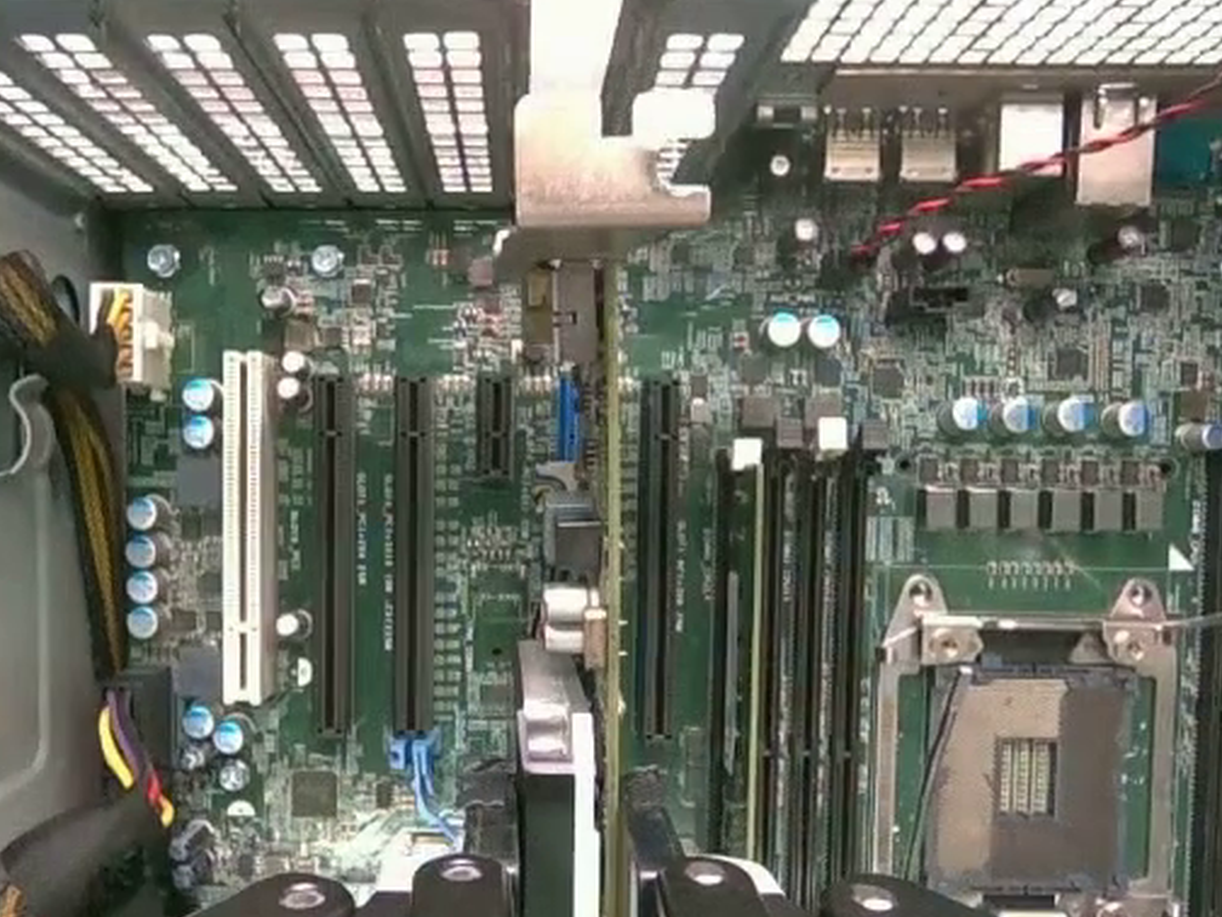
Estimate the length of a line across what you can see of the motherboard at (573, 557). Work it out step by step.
True size: about 27.1 cm
Edges: (131, 553), (1202, 565)
Size in the image = sqrt((1202 - 131)^2 + (565 - 553)^2) = 1071 px
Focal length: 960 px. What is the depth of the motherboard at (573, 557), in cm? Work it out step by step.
Depth = focal length * true size / size in the image = 960 * 27.1 / 1071 = 24.3 cm
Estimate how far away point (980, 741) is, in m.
0.24
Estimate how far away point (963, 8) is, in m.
0.18
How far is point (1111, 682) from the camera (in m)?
0.24
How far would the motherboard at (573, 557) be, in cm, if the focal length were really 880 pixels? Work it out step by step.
Depth = focal length * true size / size in the image = 880 * 27.1 / 1071 = 22.3 cm
